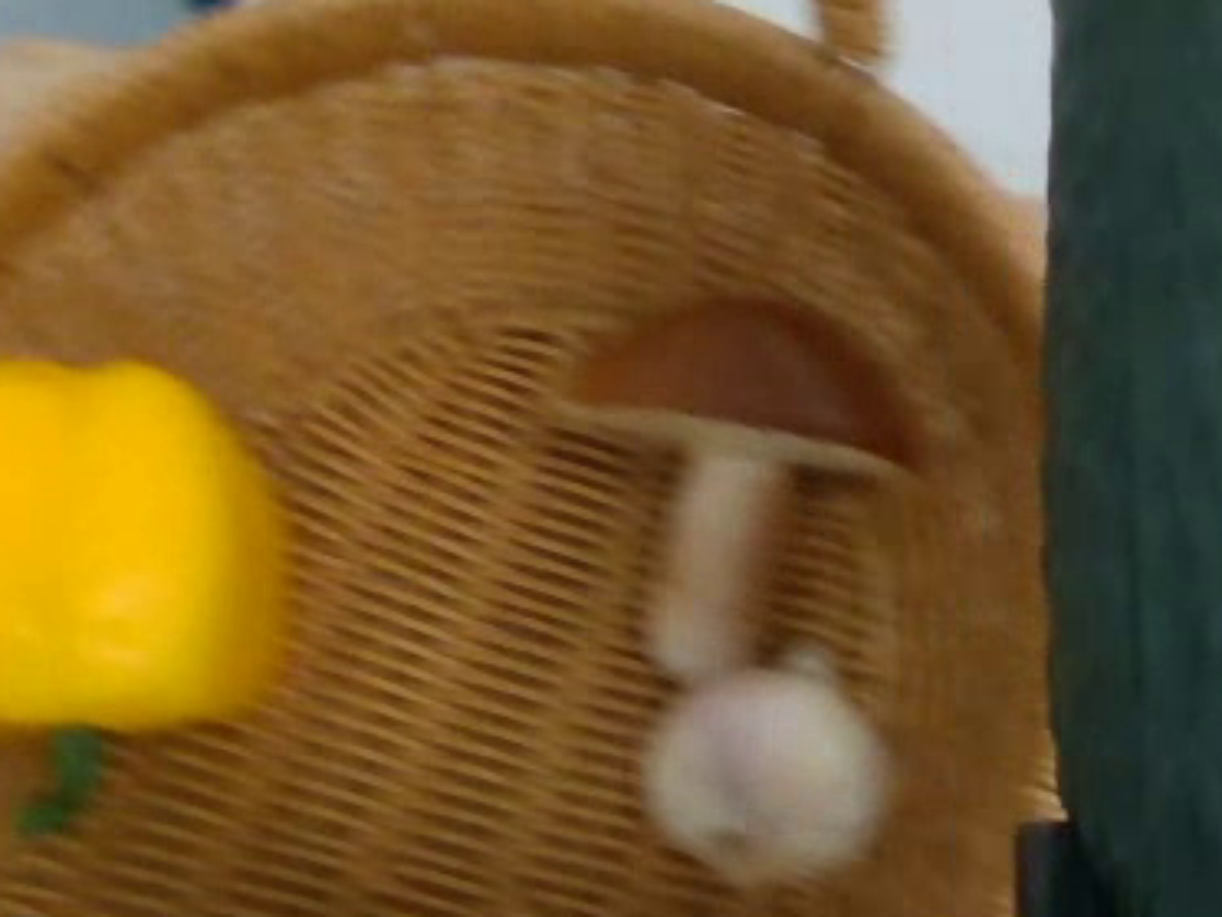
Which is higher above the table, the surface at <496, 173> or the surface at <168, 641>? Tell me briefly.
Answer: Of the surface at <496, 173> and the surface at <168, 641>, the surface at <168, 641> is higher.
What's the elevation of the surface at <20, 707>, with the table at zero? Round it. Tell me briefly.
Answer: The surface at <20, 707> is 2 inches above the table.
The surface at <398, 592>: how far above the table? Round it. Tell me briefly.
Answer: The surface at <398, 592> is 0 inches above the table.
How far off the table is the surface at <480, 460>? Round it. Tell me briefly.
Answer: Measured up from the table, the surface at <480, 460> is at 0 inches.
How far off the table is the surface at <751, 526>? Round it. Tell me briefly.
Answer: The surface at <751, 526> is 1 inch above the table.
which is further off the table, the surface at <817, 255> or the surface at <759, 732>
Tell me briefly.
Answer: The one that's higher is the surface at <759, 732>.
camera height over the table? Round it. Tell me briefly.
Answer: The lens's height over the table is 16 inches.
